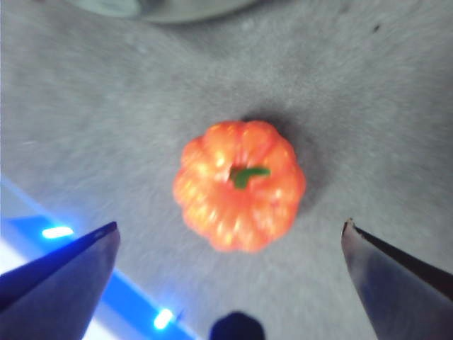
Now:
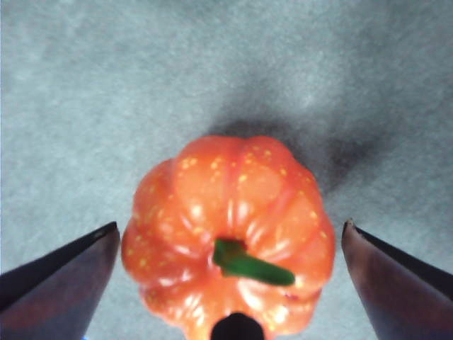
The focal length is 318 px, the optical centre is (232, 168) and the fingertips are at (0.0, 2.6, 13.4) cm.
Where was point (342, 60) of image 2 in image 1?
[309, 79]
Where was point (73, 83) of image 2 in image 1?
[143, 99]
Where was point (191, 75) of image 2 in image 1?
[216, 92]
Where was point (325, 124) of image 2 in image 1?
[300, 118]
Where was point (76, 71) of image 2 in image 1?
[145, 92]
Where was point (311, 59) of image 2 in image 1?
[290, 79]
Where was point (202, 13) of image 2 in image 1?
[223, 55]
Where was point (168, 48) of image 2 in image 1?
[202, 76]
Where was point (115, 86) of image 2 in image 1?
[169, 100]
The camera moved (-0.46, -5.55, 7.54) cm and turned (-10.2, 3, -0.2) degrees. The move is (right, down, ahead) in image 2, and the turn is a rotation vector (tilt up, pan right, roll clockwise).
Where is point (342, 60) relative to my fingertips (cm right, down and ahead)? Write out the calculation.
Same point in image 1: (309, 79)
Lens distortion: small
Without the rotation = (309, 79) rotated by (10.2, -3, 0.2) degrees = (297, 16)
Parallax in x = 297 - 342 = -45 px
Pixels from centre = 297 - 232 = 65 px
Depth = (focal length * move right - pixels from centre * move ahead) / parallax = (318 * (-0.46) - 65 * 7.54) / (-45) = (-146.28 - 490.1) / (-45) = -636.38 / (-45) = 14.1 cm
Right of the camera = (x - centre x) * depth / focal length = (342 - 232) * 14.1 / 318 = 4.9 cm
Down from the camera = (y - centre y) * depth / focal length = (60 - 168) * 14.1 / 318 = -4.8 cm
From the fingertips = (right, down, depth) - fingertips = (4.9, -4.8, 14.1) - (0.0, 2.6, 13.4) = (4.9, -7.4, 0.7) cm
Would closing now pinch that exact spot? no
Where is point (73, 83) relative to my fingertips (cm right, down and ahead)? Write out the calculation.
Same point in image 1: (143, 99)
Lens distortion: small
Without the rotation = (143, 99) rotated by (10.2, -3, 0.2) degrees = (119, 35)
Parallax in y = 35 - 83 = -48 px
Pixels from centre = 35 - 168 = -133 px
Depth = (focal length * move down - pixels from centre * move ahead) / parallax = (318 * (-5.55) - (-133) * 7.54) / (-48) = (-1764.9 - (-1002.82)) / (-48) = -762.08 / (-48) = 15.9 cm
Right of the camera = (x - centre x) * depth / focal length = (73 - 232) * 15.9 / 318 = -7.9 cm
Down from the camera = (y - centre y) * depth / focal length = (83 - 168) * 15.9 / 318 = -4.2 cm
From the fingertips = (right, down, depth) - fingertips = (-7.9, -4.2, 15.9) - (0.0, 2.6, 13.4) = (-7.9, -6.8, 2.5) cm
Would closing now pinch that exact spot? no
